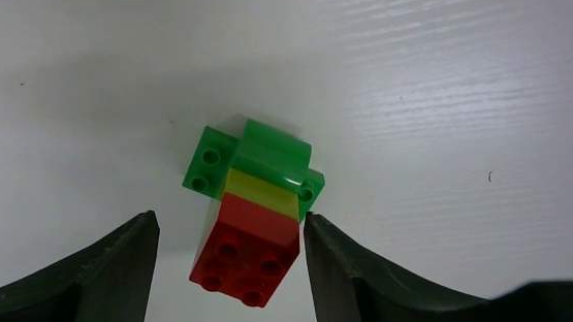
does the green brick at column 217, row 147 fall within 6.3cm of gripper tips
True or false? True.
